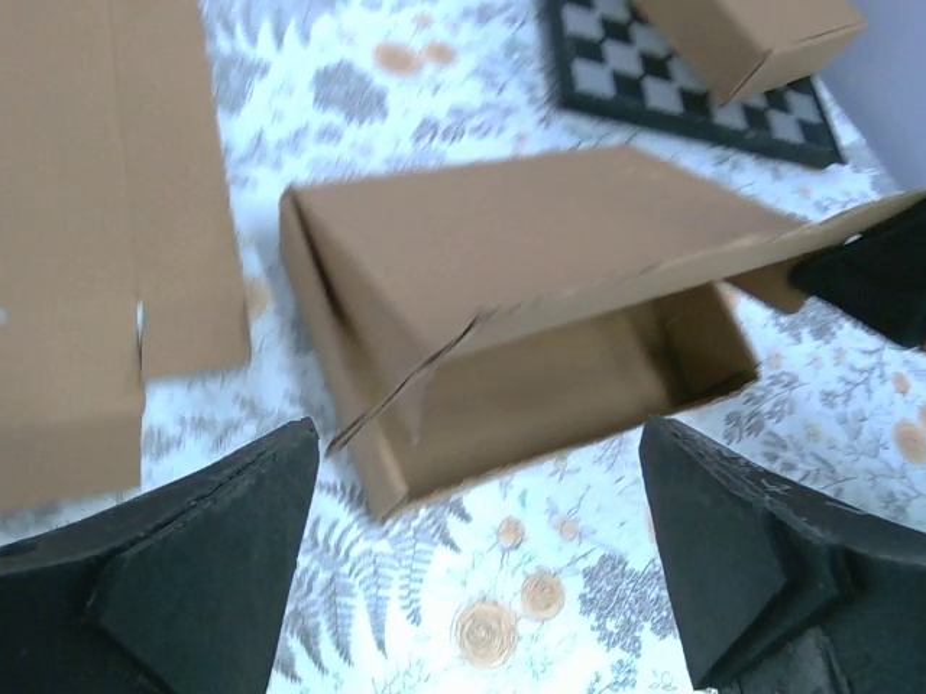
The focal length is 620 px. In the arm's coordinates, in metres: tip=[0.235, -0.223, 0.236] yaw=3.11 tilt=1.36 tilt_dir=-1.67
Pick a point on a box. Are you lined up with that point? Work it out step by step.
Box: at (511, 246)
Going straight down, the gripper lands at: (353, 564)
Error right in the picture: about 0.048 m
Error up in the picture: about 0.139 m
Picture right, in the arm's axes = (cos(yaw), sin(yaw)) = (cos(3.11), sin(3.11)) = (-1.000, 0.032)
Picture up, in the arm's axes = (-sin(yaw), cos(yaw)) = (-0.032, -1.000)
Move = error right * picture right + error up * picture up = 0.048 * (-1.000, 0.032) + 0.139 * (-0.032, -1.000) = (-0.052, -0.137) m
New position = tip + move = (0.235, -0.223) + (-0.052, -0.137) = (0.183, -0.360) m
Distance to move = sqrt((-0.052)^2 + (-0.137)^2) = 0.147 m
Lined up (within 0.02 m)? 0.147 >= 0.02, so no
